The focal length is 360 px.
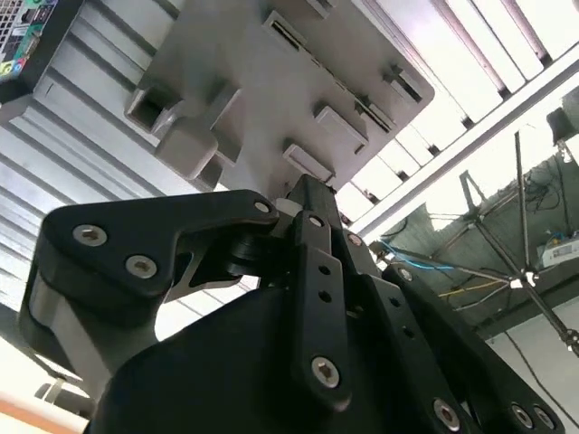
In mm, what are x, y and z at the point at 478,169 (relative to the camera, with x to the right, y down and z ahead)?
(674, -159, 1264)

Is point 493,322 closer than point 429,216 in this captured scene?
No

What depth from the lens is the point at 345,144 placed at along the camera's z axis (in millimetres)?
344

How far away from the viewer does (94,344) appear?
0.067 meters

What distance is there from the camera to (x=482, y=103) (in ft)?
1.106

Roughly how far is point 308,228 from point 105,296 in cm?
6.4

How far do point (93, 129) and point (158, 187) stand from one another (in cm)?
8.4

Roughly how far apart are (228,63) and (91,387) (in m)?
0.299

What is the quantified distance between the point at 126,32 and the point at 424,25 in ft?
0.848

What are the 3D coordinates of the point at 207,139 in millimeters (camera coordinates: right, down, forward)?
(-48, -45, 215)

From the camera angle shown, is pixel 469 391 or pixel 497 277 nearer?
pixel 469 391

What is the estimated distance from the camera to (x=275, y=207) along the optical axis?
121mm

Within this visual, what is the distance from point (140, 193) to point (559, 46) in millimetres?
426

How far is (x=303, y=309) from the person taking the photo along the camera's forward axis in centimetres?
7.8

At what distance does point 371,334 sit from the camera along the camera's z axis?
9.2 cm

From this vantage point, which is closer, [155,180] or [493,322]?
[155,180]

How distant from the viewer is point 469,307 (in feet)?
4.994

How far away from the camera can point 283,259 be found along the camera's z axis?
0.113 m

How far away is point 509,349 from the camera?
1519 millimetres

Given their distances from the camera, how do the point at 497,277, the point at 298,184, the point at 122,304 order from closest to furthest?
the point at 122,304, the point at 298,184, the point at 497,277

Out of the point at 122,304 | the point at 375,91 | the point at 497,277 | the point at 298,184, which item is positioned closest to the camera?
the point at 122,304

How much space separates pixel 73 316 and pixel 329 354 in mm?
51

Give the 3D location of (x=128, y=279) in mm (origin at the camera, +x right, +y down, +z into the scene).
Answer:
(-31, 13, 70)
